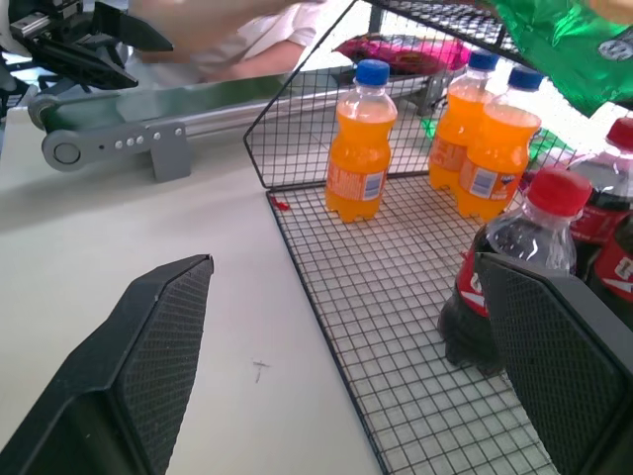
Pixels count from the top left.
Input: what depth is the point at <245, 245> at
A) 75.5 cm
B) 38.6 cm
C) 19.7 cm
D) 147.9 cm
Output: B)
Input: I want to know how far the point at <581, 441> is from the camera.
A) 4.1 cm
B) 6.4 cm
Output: B)
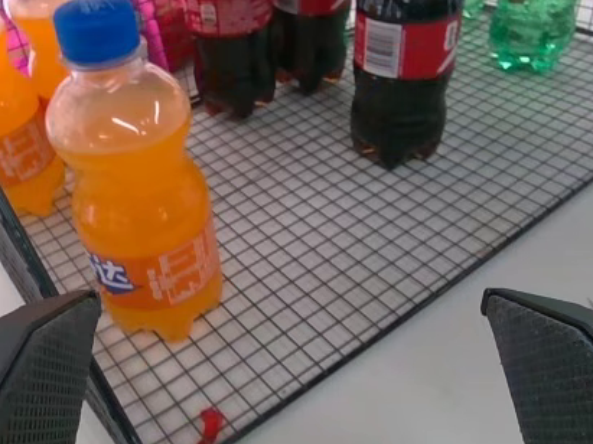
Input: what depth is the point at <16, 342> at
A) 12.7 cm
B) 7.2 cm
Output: B)
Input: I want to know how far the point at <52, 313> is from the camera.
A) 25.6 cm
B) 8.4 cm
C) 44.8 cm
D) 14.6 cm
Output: B)
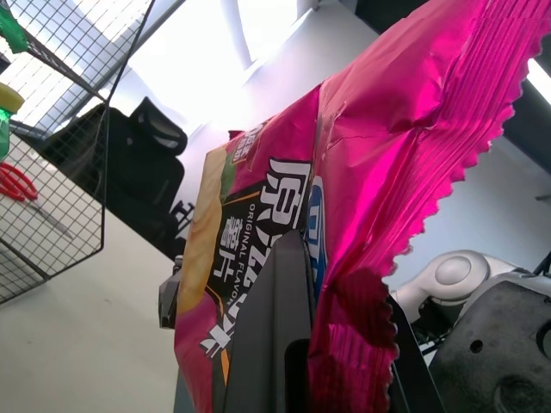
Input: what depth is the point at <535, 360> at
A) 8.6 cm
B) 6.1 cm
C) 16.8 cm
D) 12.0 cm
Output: C)
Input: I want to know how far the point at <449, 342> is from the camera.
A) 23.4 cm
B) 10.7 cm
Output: A)
